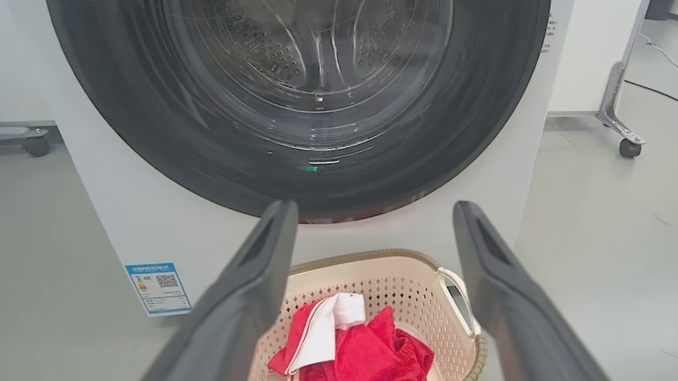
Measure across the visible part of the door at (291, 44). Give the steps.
Real span ≈ 46.0 cm
Edge pixels: (60, 44), (541, 44)
Span in pixels = 541 - 60 = 481 px
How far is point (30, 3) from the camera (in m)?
0.352
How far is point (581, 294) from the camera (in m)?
0.693
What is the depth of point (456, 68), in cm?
42.5
